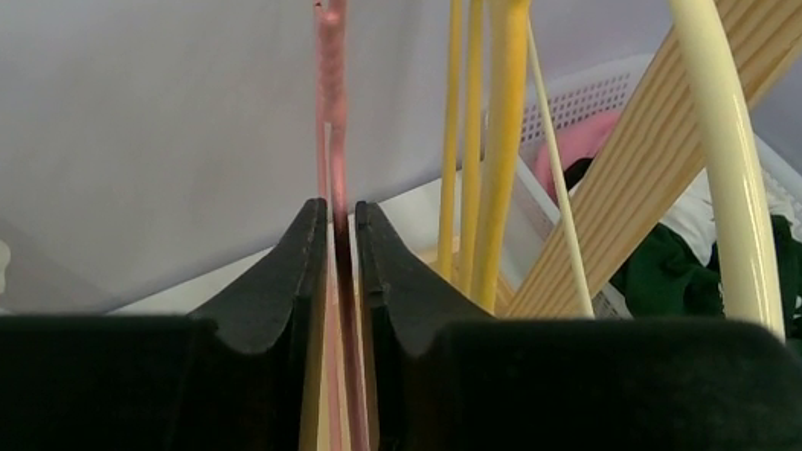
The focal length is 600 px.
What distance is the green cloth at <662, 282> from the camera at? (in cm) 49.0 centimeters, roughly.
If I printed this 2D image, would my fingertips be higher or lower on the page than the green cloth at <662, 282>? The fingertips are higher in the 2D image.
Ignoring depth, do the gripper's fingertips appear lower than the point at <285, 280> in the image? No.
